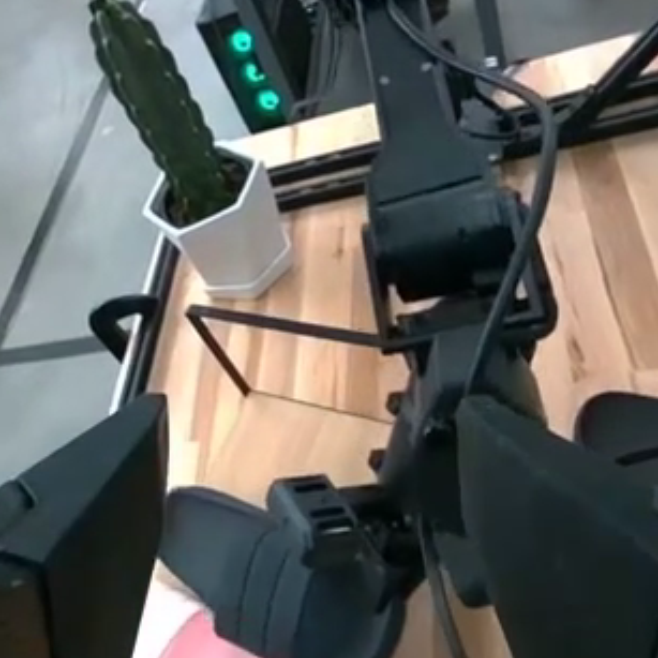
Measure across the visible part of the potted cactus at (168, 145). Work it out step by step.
Actual size ~ 32.4 cm
Edge pixels: (95, 52), (275, 279)
Size in pixels = sqrt((275 - 95)**2 + (279 - 52)**2) = 290 px
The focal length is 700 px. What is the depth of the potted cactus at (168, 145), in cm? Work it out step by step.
Distance = focal length * actual size / size in pixels = 700 * 32.4 / 290 = 78.2 cm
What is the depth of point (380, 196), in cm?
36.9
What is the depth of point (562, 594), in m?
0.07
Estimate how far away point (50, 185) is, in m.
3.05
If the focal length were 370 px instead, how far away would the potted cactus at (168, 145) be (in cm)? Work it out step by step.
Distance = focal length * actual size / size in pixels = 370 * 32.4 / 290 = 41.3 cm
